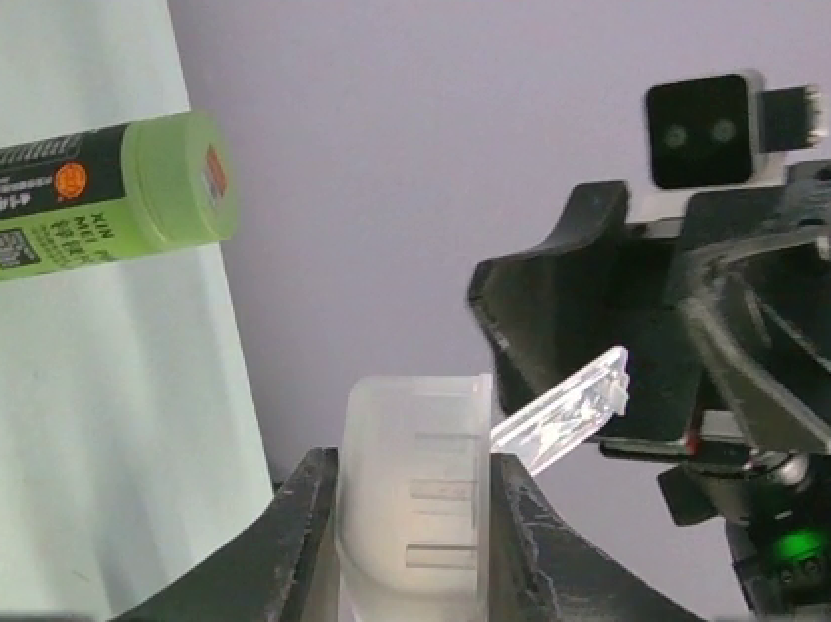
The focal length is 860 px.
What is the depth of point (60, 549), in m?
0.374
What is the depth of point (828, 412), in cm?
23.2
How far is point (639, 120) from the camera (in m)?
0.665
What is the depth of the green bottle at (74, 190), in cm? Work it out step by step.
Actual size ≈ 4.6 cm
Edge pixels: (63, 135), (89, 262)
Size in pixels = √((89 − 63)² + (262 − 135)²) = 130 px
Depth = focal length × actual size ÷ size in pixels = 860 × 4.6 ÷ 130 = 30.4 cm
